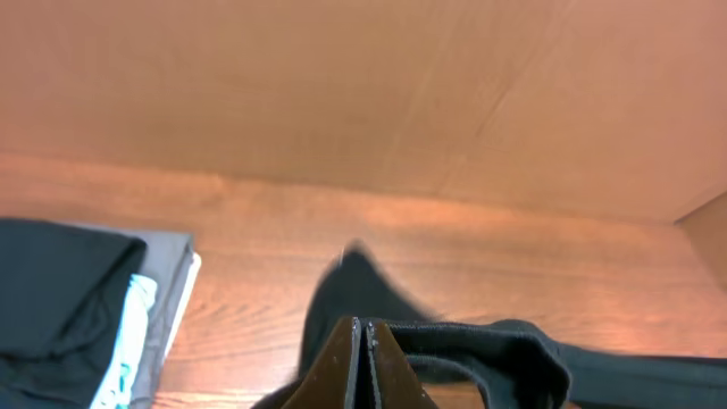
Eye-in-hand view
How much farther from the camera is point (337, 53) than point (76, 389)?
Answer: Approx. 11.3 cm.
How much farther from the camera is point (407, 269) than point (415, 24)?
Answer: Approx. 21.0 cm.
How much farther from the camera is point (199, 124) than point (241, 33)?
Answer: Approx. 12.4 cm.
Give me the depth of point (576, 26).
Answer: Approx. 47.8 cm.
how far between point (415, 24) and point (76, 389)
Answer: Approx. 56.3 cm.
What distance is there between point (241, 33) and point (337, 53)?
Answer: Approx. 12.4 cm.
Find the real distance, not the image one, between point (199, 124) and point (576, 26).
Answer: Approx. 56.2 cm.
